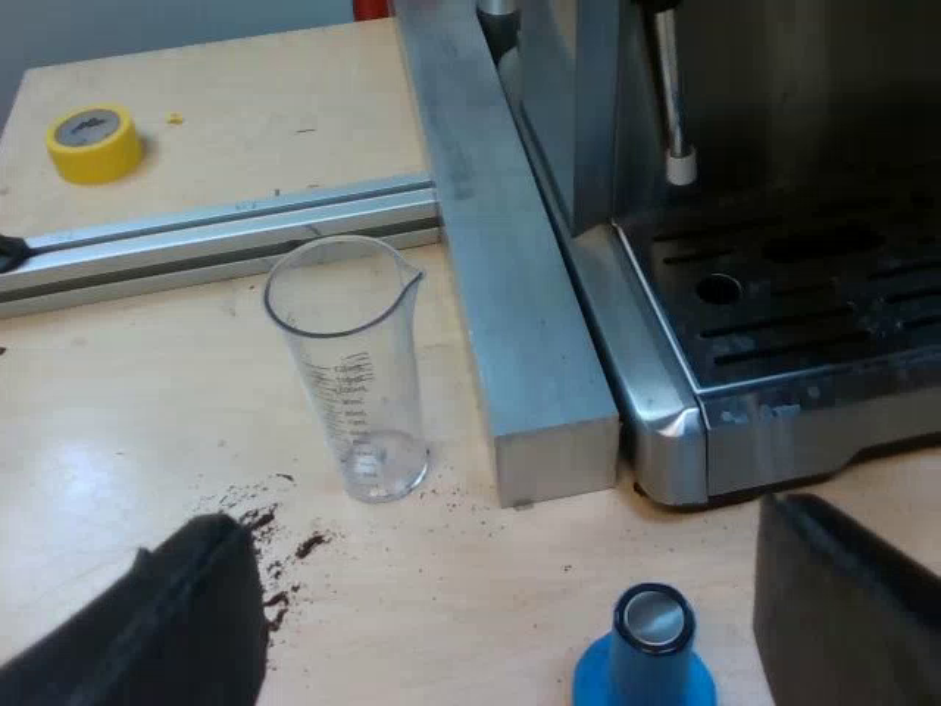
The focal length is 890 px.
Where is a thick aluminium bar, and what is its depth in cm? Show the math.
Location: (515, 280)
Endpoints: (448, 255), (553, 233)
Apparent size = √((553 - 448)² + (255 - 233)²) = 107 px
Actual size ≈ 5.1 cm
Depth = focal length · actual size / apparent size = 890 · 5.1 / 107 = 42.4 cm
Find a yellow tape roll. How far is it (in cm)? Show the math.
Location: (94, 143)
Endpoints: (53, 161), (136, 131)
Apparent size = √((136 - 53)² + (161 - 131)²) = 88 px
Actual size ≈ 5.3 cm
Depth = focal length · actual size / apparent size = 890 · 5.3 / 88 = 53.6 cm
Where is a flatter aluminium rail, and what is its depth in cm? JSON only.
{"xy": [221, 236], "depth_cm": 48.2}
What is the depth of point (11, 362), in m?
0.466
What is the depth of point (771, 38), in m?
0.371
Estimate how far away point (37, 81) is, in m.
0.651
